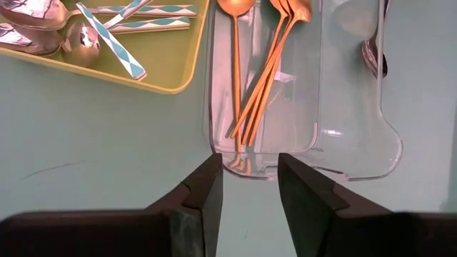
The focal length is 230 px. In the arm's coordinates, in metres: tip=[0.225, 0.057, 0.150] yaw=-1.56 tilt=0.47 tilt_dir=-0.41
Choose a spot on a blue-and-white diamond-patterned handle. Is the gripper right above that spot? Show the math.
Blue-and-white diamond-patterned handle: pixel (137, 71)
Where the gripper would land: (208, 154)
Gap right in the picture ≈ -0.068 m
Gap up in the picture ≈ 0.073 m
Picture right, in the arm's axes = (cos(yaw), sin(yaw)) = (cos(-1.56), sin(-1.56)) = (0.011, -1.000)
Picture up, in the arm's axes = (-sin(yaw), cos(yaw)) = (1.000, 0.011)
Move = gap right × picture right + gap up × picture up = -0.068 × (0.011, -1.000) + 0.073 × (1.000, 0.011) = (0.072, 0.069) m
Goal = tip + move = (0.225, 0.057) + (0.072, 0.069) = (0.297, 0.126) m
Length of the move = √(0.072² + 0.069²) = 0.100 m
Lined up (within 0.02 m)? 0.100 ≥ 0.02, so no
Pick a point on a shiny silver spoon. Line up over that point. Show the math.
Shiny silver spoon: pixel (368, 48)
Where the gripper would land: (208, 154)
Gap right in the picture ≈ 0.227 m
Gap up in the picture ≈ 0.145 m
Picture right, in the arm's axes = (cos(yaw), sin(yaw)) = (cos(-1.56), sin(-1.56)) = (0.011, -1.000)
Picture up, in the arm's axes = (-sin(yaw), cos(yaw)) = (1.000, 0.011)
Move = gap right × picture right + gap up × picture up = 0.227 × (0.011, -1.000) + 0.145 × (1.000, 0.011) = (0.147, -0.225) m
Goal = tip + move = (0.225, 0.057) + (0.147, -0.225) = (0.372, -0.168) m
Length of the move = √(0.147² + (-0.225)²) = 0.269 m
Lined up before moving (within 0.02 m)? 0.269 ≥ 0.02, so no
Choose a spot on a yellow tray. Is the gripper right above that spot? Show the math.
Yellow tray: pixel (164, 50)
Where the gripper would land: (208, 154)
Gap right in the picture ≈ -0.049 m
Gap up in the picture ≈ 0.112 m
Picture right, in the arm's axes = (cos(yaw), sin(yaw)) = (cos(-1.56), sin(-1.56)) = (0.011, -1.000)
Picture up, in the arm's axes = (-sin(yaw), cos(yaw)) = (1.000, 0.011)
Move = gap right × picture right + gap up × picture up = -0.049 × (0.011, -1.000) + 0.112 × (1.000, 0.011) = (0.111, 0.050) m
Goal = tip + move = (0.225, 0.057) + (0.111, 0.050) = (0.336, 0.107) m
Length of the move = √(0.111² + 0.050²) = 0.122 m
Lined up (within 0.02 m)? 0.122 ≥ 0.02, so no
